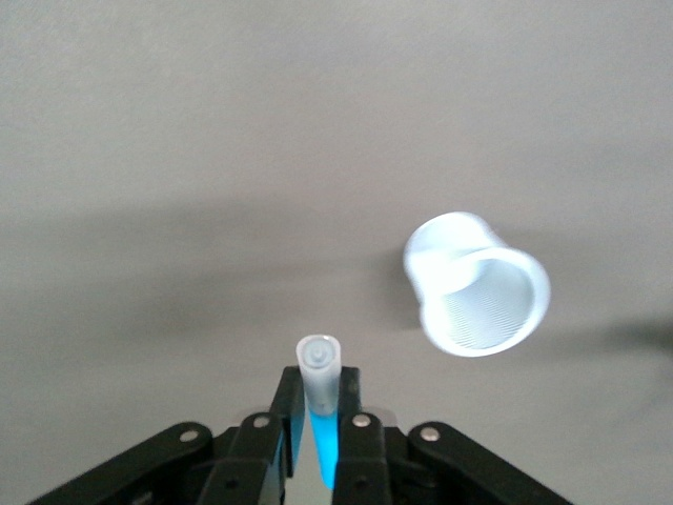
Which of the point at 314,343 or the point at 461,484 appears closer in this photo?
the point at 461,484

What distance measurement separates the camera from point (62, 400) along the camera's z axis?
420mm

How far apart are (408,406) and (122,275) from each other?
32.9cm

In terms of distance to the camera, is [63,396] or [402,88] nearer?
[402,88]

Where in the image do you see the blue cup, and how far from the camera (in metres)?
(478,286), 0.386 metres

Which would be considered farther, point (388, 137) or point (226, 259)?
point (226, 259)

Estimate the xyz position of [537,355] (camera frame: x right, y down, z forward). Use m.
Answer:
(0.219, 0.111, 0.445)

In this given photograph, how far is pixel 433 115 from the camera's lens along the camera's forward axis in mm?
339

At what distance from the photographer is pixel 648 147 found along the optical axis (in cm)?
36.5

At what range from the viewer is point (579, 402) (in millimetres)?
477

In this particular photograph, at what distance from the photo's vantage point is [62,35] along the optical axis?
0.30 m

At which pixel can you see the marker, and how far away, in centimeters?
[321, 391], 14.9 centimeters

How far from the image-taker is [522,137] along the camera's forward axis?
35.2 centimetres

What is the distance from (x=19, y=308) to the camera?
37.8 cm

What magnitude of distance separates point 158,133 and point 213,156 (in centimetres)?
4.7

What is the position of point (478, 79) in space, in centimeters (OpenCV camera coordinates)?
(11.5, -14.3, 33.2)

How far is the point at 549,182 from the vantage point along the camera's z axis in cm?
37.0

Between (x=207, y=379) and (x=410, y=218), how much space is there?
26.5cm

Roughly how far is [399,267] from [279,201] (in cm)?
12.9
